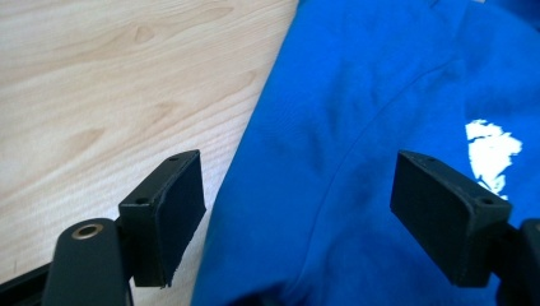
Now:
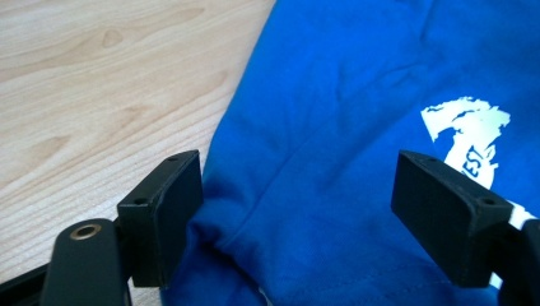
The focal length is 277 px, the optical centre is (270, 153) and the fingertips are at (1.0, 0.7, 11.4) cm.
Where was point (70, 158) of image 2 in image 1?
[105, 151]
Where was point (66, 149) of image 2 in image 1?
[101, 142]
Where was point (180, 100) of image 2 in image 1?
[210, 98]
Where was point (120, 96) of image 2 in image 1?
[152, 92]
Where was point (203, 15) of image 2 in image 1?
[232, 14]
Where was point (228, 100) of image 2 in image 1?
[256, 100]
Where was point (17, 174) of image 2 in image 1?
[56, 164]
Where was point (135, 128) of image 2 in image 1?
[166, 124]
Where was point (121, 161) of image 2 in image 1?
[154, 155]
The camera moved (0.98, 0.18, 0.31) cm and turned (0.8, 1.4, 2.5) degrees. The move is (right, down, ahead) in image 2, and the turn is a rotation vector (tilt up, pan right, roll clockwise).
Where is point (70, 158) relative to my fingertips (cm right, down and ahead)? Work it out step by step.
Same point in image 1: (105, 151)
Lens distortion: small
Corrected for the turn = (105, 151) rotated by (-0.8, -1.4, -2.5) degrees = (96, 162)
Disparity in x = 96 - 70 = 26 px
Pixels from centre = 96 - 270 = -174 px
Depth = (focal length * move right - pixels from centre * move ahead) / disparity = (277 * 0.98 - (-174) * 0.31) / 26 = (271.46 - (-53.94)) / 26 = 325.4 / 26 = 12.5 cm
Right of the camera = (x - centre x) * depth / focal length = (70 - 270) * 12.5 / 277 = -9.0 cm
Down from the camera = (y - centre y) * depth / focal length = (158 - 153) * 12.5 / 277 = 0.2 cm
Offset = (right, down, depth) - fingertips = (-9.0, 0.2, 12.5) - (1.0, 0.7, 11.4) = (-10.0, -0.5, 1.1) cm
Would closing now pinch that exact spot? no
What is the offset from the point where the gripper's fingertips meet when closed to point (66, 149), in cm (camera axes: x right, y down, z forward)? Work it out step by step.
Same point in image 1: (101, 142)
Lens distortion: small
Corrected for the turn = (101, 142) rotated by (-0.8, -1.4, -2.5) degrees = (91, 153)
Disparity in x = 91 - 66 = 25 px
Pixels from centre = 91 - 270 = -179 px
Depth = (focal length * move right - pixels from centre * move ahead) / disparity = (277 * 0.98 - (-179) * 0.31) / 25 = (271.46 - (-55.49)) / 25 = 326.95 / 25 = 13.1 cm
Right of the camera = (x - centre x) * depth / focal length = (66 - 270) * 13.1 / 277 = -9.6 cm
Down from the camera = (y - centre y) * depth / focal length = (149 - 153) * 13.1 / 277 = -0.2 cm
Offset = (right, down, depth) - fingertips = (-9.6, -0.2, 13.1) - (1.0, 0.7, 11.4) = (-10.6, -0.9, 1.7) cm
Would closing now pinch that exact spot? no
